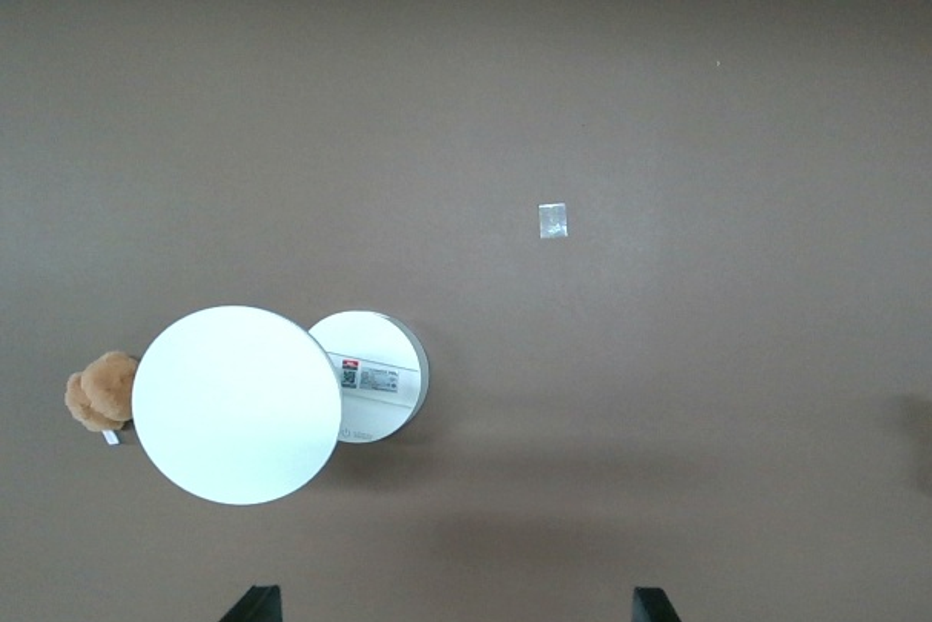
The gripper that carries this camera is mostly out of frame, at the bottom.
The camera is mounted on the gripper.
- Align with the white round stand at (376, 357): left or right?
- left
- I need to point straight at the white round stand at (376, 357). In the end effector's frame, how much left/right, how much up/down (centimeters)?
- left 9.5 centimeters, up 4.6 centimeters
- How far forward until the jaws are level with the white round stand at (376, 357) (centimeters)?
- 36.6 centimeters
